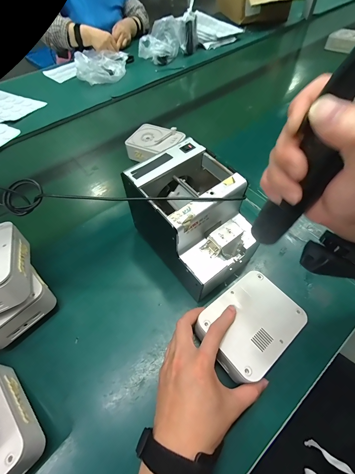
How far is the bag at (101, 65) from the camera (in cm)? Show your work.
Edge pixels: (75, 66), (125, 68)
Real size ≈ 18.5 cm
Apparent size = sqrt((125 - 75)^2 + (68 - 66)^2) = 50 px
Focal length ≈ 230 px
Distance from the camera = focal length * real size / apparent size = 230 * 18.5 / 50 = 85.1 cm
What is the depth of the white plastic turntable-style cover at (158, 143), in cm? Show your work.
Edge pixels: (129, 158), (180, 132)
Real size ≈ 14.3 cm
Apparent size = sqrt((180 - 129)^2 + (158 - 132)^2) = 57 px
Distance from the camera = focal length * real size / apparent size = 230 * 14.3 / 57 = 57.7 cm
